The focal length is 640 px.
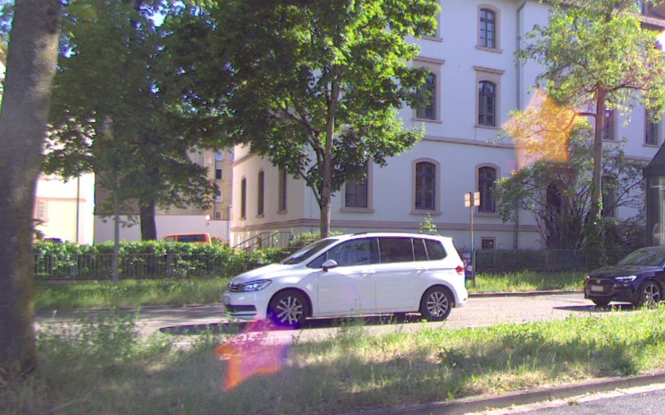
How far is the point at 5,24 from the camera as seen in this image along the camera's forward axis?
4.98 metres

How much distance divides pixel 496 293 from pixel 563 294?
1922 mm

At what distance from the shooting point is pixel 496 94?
31584 millimetres

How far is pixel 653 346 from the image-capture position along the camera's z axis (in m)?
6.68

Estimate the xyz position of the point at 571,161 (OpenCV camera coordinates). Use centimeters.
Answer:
(1133, -212, 2924)

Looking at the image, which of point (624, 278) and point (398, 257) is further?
point (624, 278)

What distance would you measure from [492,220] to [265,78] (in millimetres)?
17196

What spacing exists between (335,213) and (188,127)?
10.6m

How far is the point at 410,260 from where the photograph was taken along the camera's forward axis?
38.2 feet

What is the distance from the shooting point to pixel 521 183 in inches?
1233

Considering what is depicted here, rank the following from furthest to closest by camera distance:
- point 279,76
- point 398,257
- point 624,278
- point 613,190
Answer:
point 613,190
point 279,76
point 624,278
point 398,257

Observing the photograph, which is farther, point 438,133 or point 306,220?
point 438,133

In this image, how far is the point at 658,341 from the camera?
704 centimetres

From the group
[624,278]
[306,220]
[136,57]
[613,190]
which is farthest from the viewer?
[613,190]

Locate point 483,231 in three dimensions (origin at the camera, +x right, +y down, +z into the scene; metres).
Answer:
(7.46, 1.15, 31.01)

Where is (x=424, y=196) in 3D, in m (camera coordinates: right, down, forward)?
(4.54, -0.52, 31.23)

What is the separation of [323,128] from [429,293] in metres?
8.28

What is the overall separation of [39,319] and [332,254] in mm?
6195

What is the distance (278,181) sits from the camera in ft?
104

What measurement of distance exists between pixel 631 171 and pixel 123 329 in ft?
90.8

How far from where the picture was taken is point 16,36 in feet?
16.3

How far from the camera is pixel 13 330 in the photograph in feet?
16.1

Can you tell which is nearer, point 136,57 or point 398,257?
point 398,257
